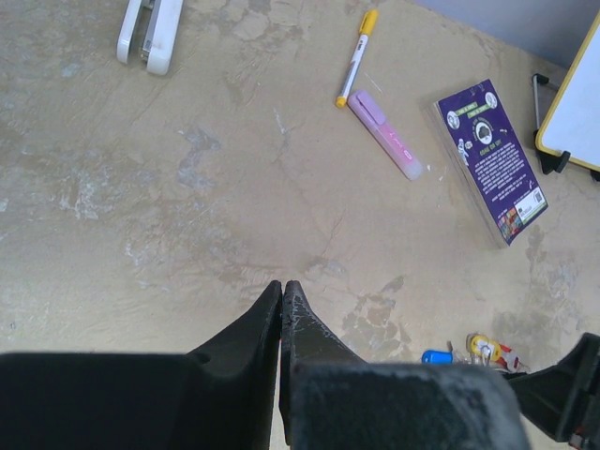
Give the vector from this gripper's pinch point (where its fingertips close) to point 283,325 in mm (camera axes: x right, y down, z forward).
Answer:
(3, 1, -51)

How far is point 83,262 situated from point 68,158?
80 mm

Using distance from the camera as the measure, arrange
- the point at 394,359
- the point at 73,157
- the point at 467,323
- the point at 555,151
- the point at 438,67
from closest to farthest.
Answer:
1. the point at 73,157
2. the point at 394,359
3. the point at 467,323
4. the point at 438,67
5. the point at 555,151

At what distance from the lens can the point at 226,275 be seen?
31.6 cm

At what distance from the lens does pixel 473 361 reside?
426 millimetres

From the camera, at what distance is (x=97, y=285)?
0.273m

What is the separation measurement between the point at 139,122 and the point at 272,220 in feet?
0.464

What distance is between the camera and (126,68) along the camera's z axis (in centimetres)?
30.5

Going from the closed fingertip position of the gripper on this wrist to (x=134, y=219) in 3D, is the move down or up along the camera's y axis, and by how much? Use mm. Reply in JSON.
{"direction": "up", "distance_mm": 32}

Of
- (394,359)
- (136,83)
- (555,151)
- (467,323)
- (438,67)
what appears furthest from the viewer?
(555,151)

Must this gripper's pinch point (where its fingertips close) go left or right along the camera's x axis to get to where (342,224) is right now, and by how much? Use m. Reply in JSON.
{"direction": "right", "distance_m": 0.047}

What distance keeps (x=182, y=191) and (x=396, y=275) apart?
23.5 cm

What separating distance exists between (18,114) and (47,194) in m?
0.063

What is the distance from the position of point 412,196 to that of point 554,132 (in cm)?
25.4

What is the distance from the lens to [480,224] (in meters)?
0.462

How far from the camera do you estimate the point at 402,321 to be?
390 millimetres

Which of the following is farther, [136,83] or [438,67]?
[438,67]

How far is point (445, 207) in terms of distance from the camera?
444 mm

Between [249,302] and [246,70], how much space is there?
0.222 m

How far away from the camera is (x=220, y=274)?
0.314 metres

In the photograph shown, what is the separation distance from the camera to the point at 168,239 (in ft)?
0.983

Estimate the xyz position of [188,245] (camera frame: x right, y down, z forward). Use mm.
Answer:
(-97, 14, 306)

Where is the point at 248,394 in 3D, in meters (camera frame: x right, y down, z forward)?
(-0.007, 0.022, 0.048)

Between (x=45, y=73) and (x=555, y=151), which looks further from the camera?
(x=555, y=151)

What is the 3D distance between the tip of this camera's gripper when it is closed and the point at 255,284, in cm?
18.3

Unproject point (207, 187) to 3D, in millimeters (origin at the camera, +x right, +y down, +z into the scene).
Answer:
(-85, -36, 321)
